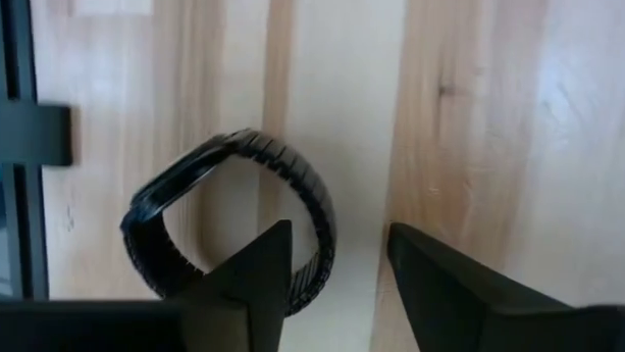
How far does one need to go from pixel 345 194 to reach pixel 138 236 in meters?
0.060

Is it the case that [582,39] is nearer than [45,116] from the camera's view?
Yes

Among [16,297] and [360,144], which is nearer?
[360,144]

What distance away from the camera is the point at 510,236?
91 millimetres

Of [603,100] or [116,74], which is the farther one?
[116,74]

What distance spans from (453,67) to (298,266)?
0.071 metres

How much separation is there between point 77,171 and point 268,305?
0.086 metres

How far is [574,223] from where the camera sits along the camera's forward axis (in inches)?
3.45

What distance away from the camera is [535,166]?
0.087 metres

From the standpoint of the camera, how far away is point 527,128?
0.284 feet

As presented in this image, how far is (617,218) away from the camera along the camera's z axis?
85mm

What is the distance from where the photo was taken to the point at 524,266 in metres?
0.092

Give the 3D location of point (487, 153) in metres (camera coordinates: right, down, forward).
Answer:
(0.047, -0.006, 0.089)

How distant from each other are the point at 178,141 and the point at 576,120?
110mm

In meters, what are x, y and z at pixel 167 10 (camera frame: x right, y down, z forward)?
(-0.044, -0.050, 0.101)

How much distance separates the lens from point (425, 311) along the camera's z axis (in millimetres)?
81

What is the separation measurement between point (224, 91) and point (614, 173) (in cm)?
10.8

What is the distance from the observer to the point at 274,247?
84 millimetres

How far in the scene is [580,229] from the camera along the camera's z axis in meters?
0.087

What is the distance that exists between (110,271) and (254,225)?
2.26 inches

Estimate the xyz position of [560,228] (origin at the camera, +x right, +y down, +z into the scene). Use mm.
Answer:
(66, 14, 88)
